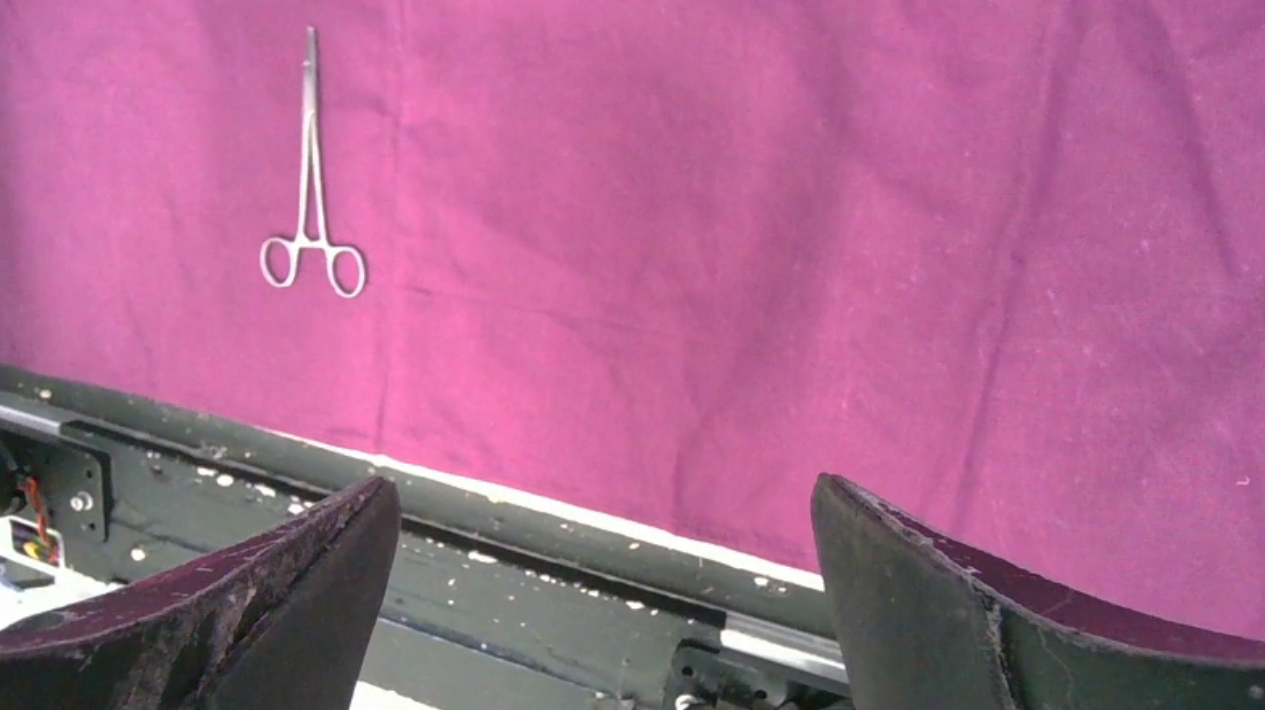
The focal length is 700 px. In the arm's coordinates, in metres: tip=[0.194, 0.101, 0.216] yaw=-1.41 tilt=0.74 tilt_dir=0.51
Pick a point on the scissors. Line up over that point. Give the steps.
Scissors: at (311, 168)
Spot straight below the gripper: (732, 362)
Error right in the image ≈ -0.235 m
Error up in the image ≈ 0.097 m
Image right, in the arm's axes = (cos(yaw), sin(yaw)) = (cos(-1.41), sin(-1.41)) = (0.160, -0.987)
Image up, in the arm's axes = (-sin(yaw), cos(yaw)) = (0.987, 0.160)
Move = error right · image right + error up · image up = -0.235 · (0.160, -0.987) + 0.097 · (0.987, 0.160) = (0.058, 0.247) m
New position = tip + move = (0.194, 0.101) + (0.058, 0.247) = (0.252, 0.348) m
Distance to move = √(0.058² + 0.247²) = 0.254 m
Lined up already (within 0.02 m)? 0.254 ≥ 0.02, so no
